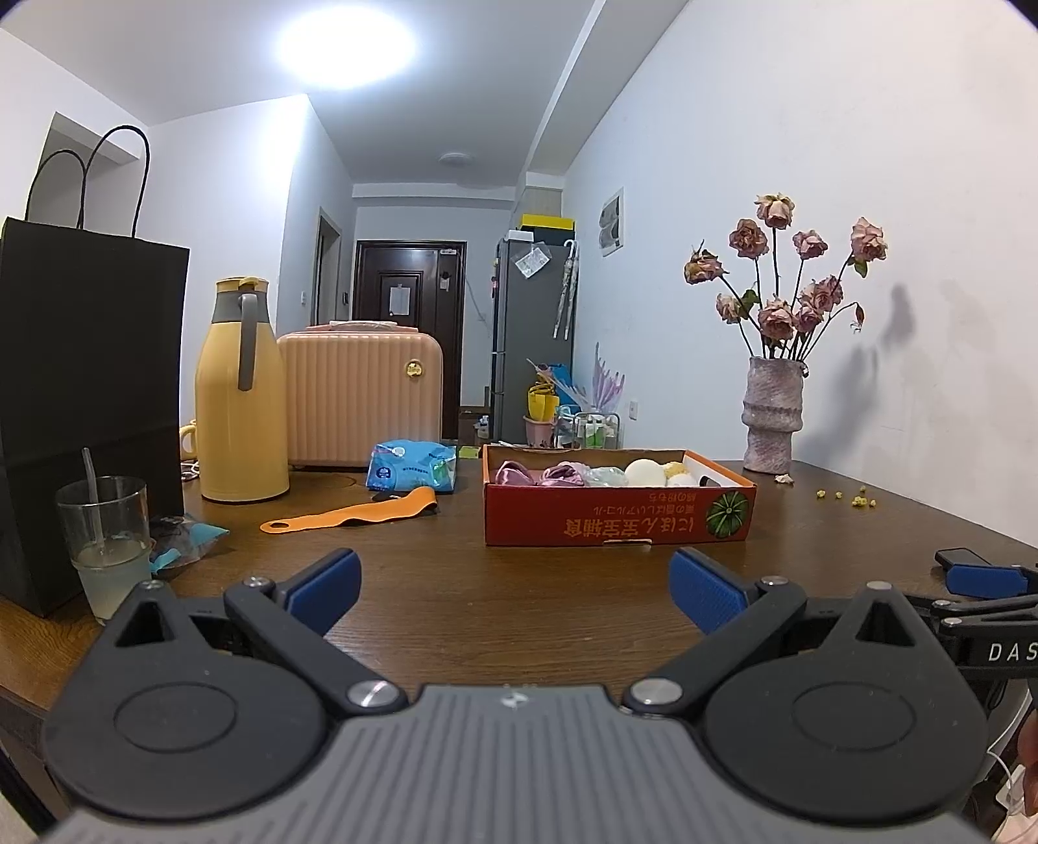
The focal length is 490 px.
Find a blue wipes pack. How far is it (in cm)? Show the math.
Position in the image: (412, 465)
Opposite edges: (368, 467), (455, 467)
Apparent size = 455 - 368 = 87 px
Real size ≈ 13.2 cm
Distance from the camera = focal length * real size / apparent size = 490 * 13.2 / 87 = 74.3 cm
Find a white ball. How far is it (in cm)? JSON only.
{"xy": [644, 472], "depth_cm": 65.2}
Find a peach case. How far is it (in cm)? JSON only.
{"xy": [361, 400], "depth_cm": 77.8}
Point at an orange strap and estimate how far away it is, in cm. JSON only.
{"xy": [351, 517], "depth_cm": 56.8}
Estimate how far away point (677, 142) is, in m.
1.68
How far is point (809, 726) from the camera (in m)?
0.04
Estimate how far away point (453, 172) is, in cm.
415.3
